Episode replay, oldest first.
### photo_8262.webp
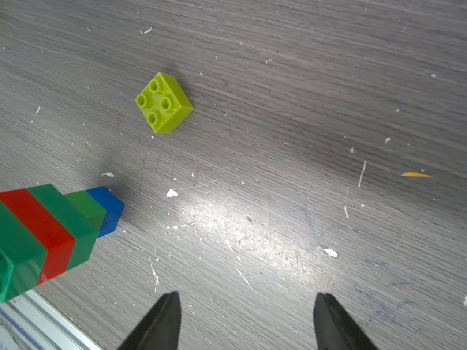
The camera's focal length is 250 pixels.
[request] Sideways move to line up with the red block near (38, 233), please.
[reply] Left by 149 millimeters.
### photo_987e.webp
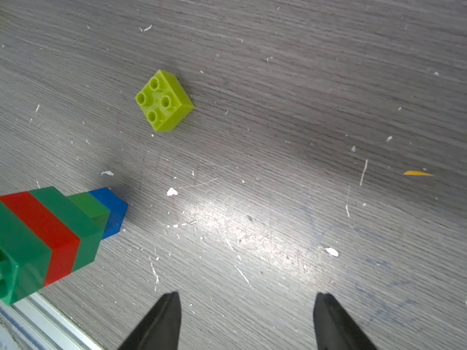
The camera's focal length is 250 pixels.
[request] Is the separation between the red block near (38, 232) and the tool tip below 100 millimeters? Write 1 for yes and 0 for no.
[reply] 0
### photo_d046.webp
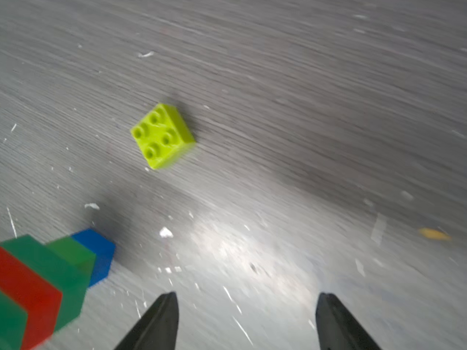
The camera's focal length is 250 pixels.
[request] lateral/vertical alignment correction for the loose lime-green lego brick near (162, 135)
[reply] Left by 64 millimeters, up by 28 millimeters.
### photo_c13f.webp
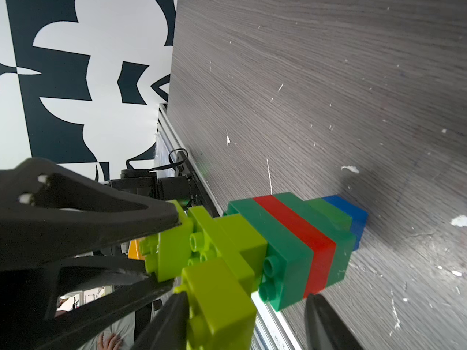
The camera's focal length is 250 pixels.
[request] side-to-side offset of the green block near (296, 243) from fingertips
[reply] Right by 24 millimeters.
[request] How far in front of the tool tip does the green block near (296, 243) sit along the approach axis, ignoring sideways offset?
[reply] Approximately 44 millimeters.
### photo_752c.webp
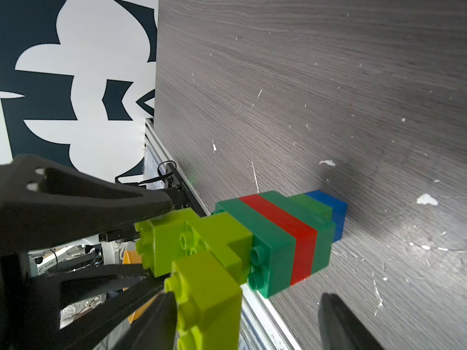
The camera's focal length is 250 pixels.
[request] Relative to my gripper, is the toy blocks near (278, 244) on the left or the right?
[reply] Right.
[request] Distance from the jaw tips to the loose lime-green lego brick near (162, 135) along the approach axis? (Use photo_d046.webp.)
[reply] Approximately 99 millimeters.
